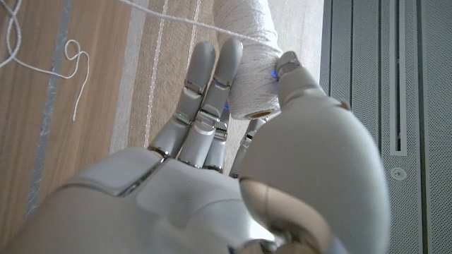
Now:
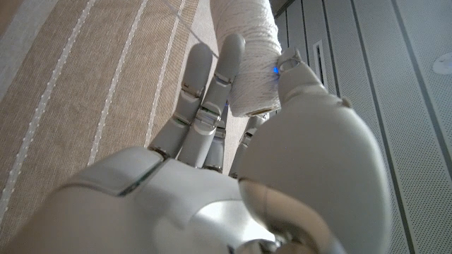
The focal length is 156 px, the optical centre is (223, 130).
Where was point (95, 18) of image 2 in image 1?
[171, 11]
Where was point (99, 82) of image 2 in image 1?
[179, 63]
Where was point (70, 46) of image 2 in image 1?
[160, 38]
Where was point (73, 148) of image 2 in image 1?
[171, 111]
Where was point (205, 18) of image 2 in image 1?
out of view
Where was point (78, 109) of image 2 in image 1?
[169, 84]
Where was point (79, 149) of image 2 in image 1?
[174, 111]
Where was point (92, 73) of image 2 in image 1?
[174, 57]
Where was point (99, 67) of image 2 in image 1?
[178, 51]
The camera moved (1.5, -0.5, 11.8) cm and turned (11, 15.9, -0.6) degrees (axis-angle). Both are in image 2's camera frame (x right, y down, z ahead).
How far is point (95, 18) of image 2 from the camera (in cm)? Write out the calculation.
Match in image 1: (171, 11)
Lens distortion: small, but non-square pixels can throw off triangulation
Estimated depth ≈ 42.7 cm
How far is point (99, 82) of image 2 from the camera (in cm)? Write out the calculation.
Match in image 1: (179, 63)
Lens distortion: small
Corrected for the turn = (179, 63) rotated by (-11, -15.9, 0.6) degrees = (132, 90)
Shift in x = 132 − 99 = 33 px
Pixels from centre = 132 − 223 = -91 px
Depth = (focal length × move right − pixels from centre × move ahead) / shift = (156 × 1.5 − (-91) × 11.8) / 33 = (234 − (-1073.8)) / 33 = 1307.8 / 33 = 39.6 cm
